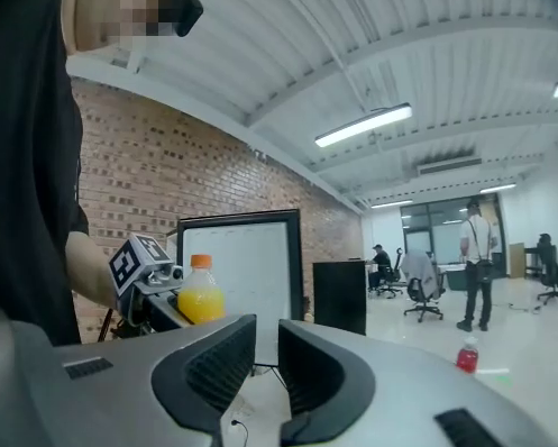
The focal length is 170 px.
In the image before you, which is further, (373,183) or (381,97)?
(373,183)

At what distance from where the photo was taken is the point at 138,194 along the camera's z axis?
41.72 inches

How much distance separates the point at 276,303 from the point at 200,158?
1.563 meters

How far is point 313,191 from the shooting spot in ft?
10.434

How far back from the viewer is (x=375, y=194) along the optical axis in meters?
4.058

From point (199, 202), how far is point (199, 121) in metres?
0.876

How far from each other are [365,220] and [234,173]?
3771mm

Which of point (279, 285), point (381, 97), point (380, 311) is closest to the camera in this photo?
point (279, 285)

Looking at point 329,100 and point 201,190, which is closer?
point 201,190

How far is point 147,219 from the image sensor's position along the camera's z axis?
109.9 centimetres

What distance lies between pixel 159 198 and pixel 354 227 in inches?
164.71

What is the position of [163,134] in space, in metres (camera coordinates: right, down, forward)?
(-1.015, -0.811, 1.232)

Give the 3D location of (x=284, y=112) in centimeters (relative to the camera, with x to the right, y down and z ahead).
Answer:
(8.4, -147.9, 205.4)

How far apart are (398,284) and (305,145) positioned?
3.732 meters

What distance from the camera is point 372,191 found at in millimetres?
3939

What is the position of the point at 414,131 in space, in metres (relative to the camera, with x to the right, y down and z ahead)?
(2.191, -1.500, 2.154)

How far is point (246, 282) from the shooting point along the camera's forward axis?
0.464 metres

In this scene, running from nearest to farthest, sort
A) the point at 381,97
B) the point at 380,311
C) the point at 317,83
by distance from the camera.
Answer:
the point at 317,83
the point at 381,97
the point at 380,311

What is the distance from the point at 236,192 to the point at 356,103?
6.209ft

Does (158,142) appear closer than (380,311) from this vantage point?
Yes

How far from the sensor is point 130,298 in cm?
15.6

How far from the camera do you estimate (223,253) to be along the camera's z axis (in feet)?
1.619

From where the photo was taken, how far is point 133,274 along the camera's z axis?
164mm
